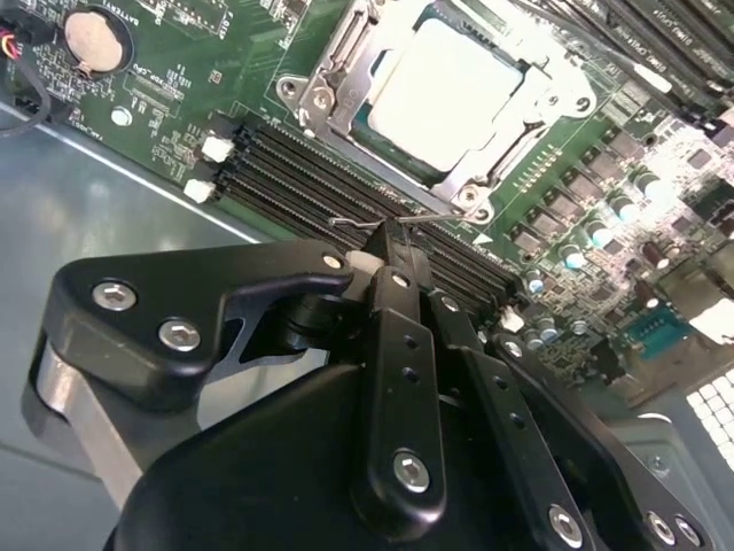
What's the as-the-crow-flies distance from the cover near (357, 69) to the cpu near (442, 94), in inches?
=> My estimate is 1.2 in.
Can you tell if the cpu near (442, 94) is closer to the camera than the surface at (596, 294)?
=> Yep
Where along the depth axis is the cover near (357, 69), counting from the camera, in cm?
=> Close to 15.9 cm.
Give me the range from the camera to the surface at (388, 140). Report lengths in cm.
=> Around 17.7 cm.
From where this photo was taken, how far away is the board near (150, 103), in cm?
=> It's roughly 17.7 cm from the lens.
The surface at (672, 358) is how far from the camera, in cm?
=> The depth is 21.1 cm.
